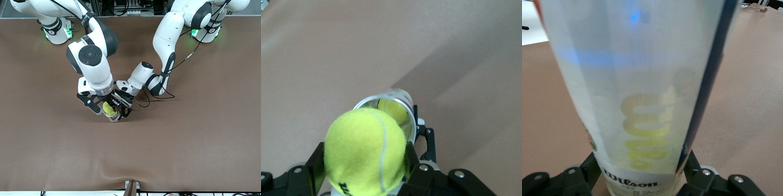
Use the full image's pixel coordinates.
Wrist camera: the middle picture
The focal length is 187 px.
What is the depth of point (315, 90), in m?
0.428
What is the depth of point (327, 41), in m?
0.419
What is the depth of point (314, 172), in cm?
11.8
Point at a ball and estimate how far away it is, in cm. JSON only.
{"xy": [365, 151], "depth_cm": 12.3}
